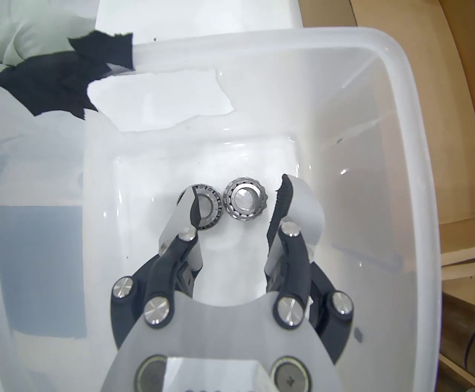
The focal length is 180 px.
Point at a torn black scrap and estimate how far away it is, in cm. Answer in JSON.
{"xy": [55, 81], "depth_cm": 7.1}
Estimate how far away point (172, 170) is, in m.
0.162
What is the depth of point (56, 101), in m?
0.081
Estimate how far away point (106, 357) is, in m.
0.153
